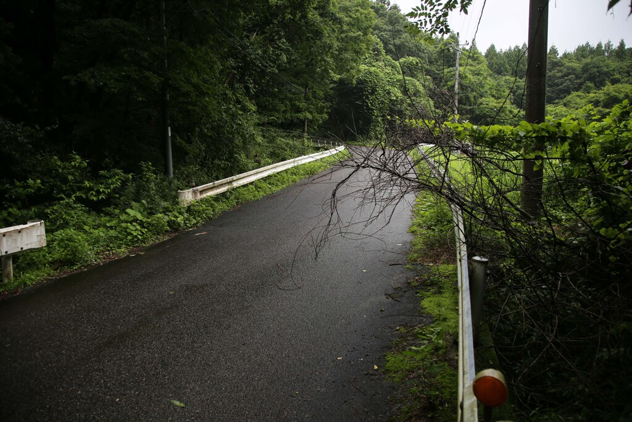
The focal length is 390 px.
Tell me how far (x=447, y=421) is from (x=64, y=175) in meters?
9.36

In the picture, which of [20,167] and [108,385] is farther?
[20,167]

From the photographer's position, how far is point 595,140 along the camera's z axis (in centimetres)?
402

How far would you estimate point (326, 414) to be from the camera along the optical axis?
3041 mm

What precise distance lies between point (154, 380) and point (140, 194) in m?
6.81

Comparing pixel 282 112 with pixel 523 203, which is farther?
pixel 282 112

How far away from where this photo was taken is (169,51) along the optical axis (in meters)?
10.0

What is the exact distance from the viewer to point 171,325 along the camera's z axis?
14.5ft

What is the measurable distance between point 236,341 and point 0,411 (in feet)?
6.33

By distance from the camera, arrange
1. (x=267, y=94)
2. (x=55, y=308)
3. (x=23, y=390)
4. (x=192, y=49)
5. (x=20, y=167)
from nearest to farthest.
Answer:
(x=23, y=390) < (x=55, y=308) < (x=20, y=167) < (x=192, y=49) < (x=267, y=94)

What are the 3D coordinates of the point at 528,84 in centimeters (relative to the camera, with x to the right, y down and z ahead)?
(309, -184, 570)

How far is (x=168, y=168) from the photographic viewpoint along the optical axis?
446 inches

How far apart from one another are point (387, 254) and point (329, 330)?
9.36ft

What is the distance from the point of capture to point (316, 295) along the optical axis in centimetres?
525

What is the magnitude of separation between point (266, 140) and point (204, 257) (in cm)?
1505

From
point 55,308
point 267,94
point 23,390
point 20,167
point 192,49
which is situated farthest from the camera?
point 267,94

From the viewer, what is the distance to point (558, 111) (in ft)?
22.1

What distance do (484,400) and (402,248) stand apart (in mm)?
5843

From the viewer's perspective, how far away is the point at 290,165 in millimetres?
16578

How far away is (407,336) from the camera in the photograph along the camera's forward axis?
4160mm

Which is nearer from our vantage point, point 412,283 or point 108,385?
point 108,385

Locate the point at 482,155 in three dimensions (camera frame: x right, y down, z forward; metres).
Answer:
(1.91, -0.64, 4.52)

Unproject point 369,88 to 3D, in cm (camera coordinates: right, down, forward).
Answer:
(497, -1143, 3650)
